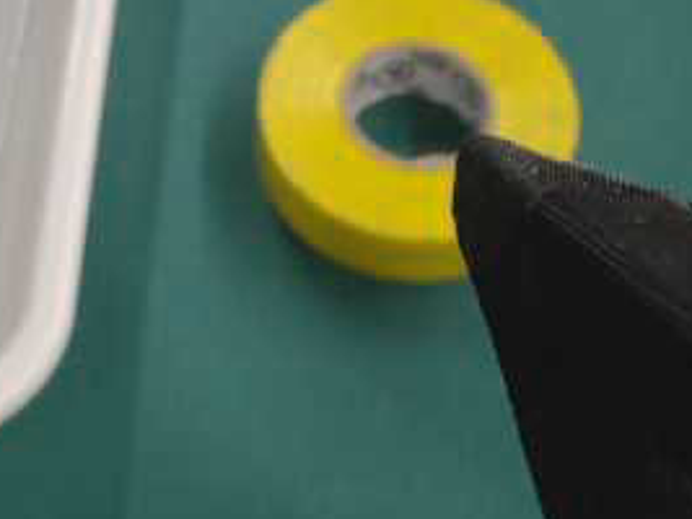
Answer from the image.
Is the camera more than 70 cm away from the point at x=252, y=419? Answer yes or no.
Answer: No
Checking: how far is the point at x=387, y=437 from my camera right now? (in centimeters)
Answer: Approx. 36.8 cm
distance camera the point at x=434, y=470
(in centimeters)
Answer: Approx. 36.5 cm
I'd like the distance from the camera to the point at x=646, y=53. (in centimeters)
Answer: Approx. 42.5 cm
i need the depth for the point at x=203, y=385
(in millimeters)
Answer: Approx. 370 mm
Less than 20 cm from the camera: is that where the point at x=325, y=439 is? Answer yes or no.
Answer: No
